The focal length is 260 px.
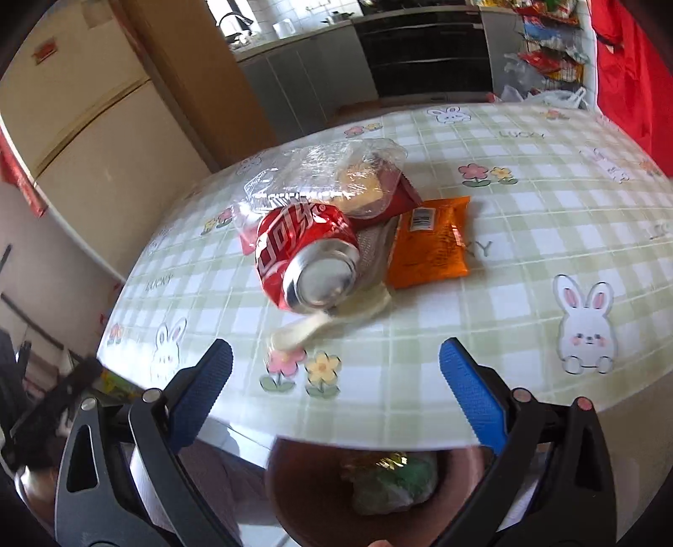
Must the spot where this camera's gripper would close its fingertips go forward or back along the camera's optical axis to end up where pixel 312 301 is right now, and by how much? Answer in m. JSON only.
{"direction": "forward", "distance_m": 0.063}

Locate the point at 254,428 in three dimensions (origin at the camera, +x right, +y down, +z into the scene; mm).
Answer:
(-73, 142, 190)

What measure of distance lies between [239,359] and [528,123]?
59.2cm

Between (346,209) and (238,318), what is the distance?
0.553ft

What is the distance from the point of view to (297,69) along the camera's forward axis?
1.23 meters

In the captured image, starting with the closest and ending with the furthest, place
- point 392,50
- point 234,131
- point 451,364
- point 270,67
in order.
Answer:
point 451,364 → point 234,131 → point 270,67 → point 392,50

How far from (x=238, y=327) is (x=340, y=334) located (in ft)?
0.40

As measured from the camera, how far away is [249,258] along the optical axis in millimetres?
332

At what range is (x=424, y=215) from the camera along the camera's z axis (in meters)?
0.27

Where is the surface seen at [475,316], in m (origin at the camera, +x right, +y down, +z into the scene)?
(0.114, 0.039, 0.190)

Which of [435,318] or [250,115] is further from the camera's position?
[250,115]

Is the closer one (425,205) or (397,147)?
(397,147)

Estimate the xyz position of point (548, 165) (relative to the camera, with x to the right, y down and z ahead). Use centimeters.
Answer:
(30.0, -14.7, 25.4)

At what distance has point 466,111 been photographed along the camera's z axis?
40.5 centimetres

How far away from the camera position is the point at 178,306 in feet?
1.08

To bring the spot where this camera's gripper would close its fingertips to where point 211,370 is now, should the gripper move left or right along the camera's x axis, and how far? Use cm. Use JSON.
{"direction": "left", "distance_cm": 5.0}

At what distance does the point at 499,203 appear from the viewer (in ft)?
0.81

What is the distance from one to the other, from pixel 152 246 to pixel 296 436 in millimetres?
563

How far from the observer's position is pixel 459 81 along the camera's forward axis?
1379 mm

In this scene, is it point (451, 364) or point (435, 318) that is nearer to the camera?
point (451, 364)

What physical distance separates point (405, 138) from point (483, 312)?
0.33 meters

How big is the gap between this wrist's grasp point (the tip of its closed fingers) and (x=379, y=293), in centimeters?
9.4

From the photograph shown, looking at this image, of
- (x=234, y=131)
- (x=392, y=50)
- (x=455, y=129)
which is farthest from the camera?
(x=392, y=50)

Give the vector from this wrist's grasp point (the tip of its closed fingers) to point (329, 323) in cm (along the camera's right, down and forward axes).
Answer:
(-0.8, 0.9, 8.7)

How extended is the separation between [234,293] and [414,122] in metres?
0.44

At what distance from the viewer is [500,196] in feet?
0.83

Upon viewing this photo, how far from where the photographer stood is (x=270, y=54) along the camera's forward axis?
98.9 cm
